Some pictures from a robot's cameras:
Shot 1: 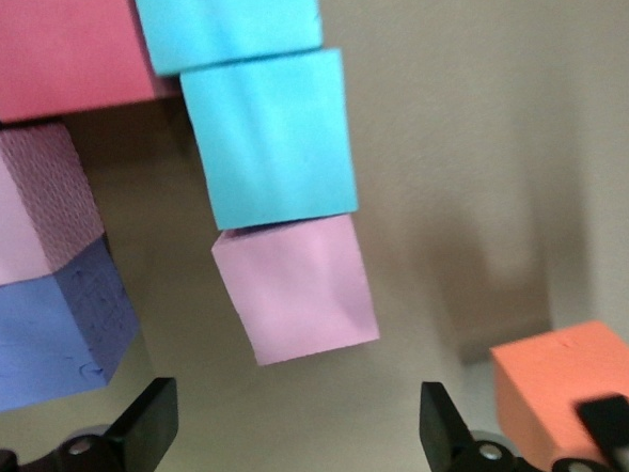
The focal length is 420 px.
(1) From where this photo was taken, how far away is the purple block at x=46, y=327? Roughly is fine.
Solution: 186 millimeters
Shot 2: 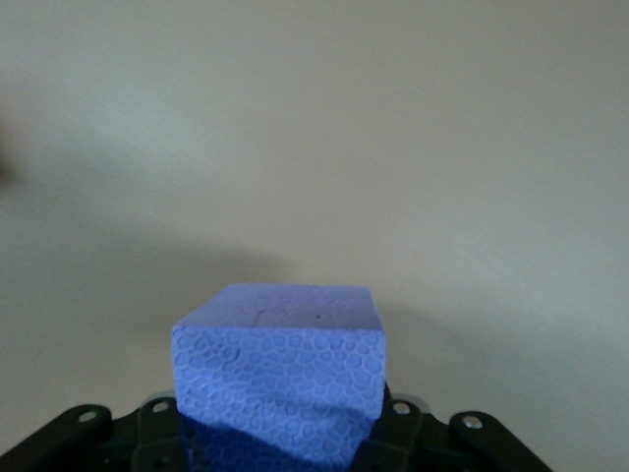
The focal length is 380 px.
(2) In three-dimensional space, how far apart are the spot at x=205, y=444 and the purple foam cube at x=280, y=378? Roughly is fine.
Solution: 30 millimeters
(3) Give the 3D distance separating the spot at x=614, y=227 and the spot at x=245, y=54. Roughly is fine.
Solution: 255 millimeters
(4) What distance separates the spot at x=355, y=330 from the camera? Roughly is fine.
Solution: 108 millimeters
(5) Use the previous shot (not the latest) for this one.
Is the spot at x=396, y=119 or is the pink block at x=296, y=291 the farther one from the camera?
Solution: The spot at x=396, y=119
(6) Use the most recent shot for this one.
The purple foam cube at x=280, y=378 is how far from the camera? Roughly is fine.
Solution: 108 millimeters
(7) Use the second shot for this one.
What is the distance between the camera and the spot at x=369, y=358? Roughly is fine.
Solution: 108 millimeters
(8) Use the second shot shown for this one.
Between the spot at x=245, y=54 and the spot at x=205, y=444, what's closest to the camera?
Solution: The spot at x=205, y=444
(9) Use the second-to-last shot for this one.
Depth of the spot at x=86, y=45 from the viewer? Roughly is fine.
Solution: 145 millimeters
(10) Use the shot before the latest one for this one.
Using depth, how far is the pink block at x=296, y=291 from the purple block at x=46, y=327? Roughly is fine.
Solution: 114 millimeters
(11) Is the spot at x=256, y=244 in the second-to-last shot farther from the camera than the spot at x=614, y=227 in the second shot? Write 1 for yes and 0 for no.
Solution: 0
